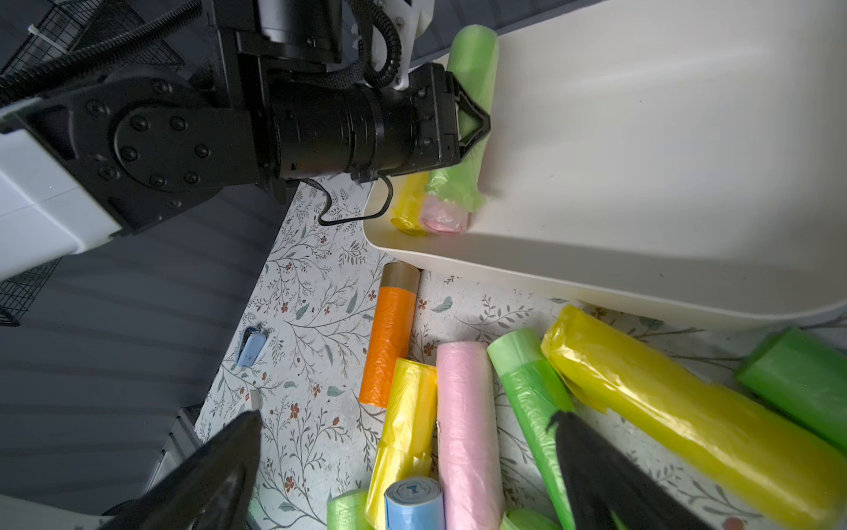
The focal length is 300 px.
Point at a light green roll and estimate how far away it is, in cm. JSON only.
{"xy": [474, 50], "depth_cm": 27.0}
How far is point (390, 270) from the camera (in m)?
0.351
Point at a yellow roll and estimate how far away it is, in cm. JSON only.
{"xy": [686, 403], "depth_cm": 17.7}
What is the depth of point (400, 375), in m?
0.284
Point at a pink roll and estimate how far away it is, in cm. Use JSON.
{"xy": [469, 449], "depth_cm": 23.1}
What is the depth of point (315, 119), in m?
0.170
